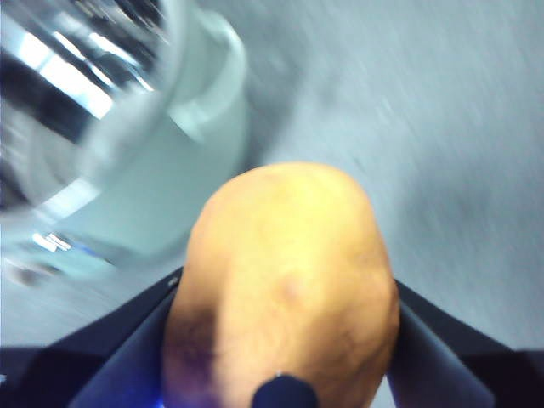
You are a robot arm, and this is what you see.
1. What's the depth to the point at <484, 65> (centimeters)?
31.6
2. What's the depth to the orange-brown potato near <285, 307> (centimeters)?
7.6
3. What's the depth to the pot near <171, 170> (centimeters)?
25.3
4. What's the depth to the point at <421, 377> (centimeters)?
9.3
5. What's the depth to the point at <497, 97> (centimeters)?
30.6
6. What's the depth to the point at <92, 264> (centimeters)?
27.3
